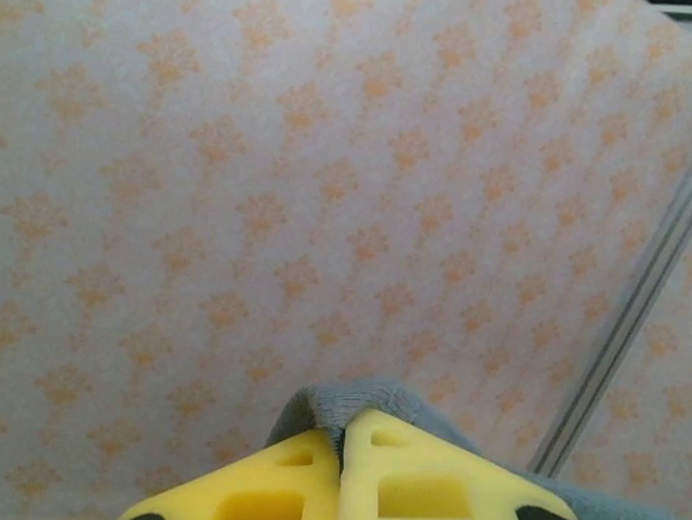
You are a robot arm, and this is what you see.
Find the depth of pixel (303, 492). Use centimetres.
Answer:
7.2
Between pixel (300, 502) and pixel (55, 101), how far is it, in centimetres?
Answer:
53.7
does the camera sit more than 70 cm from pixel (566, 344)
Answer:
Yes
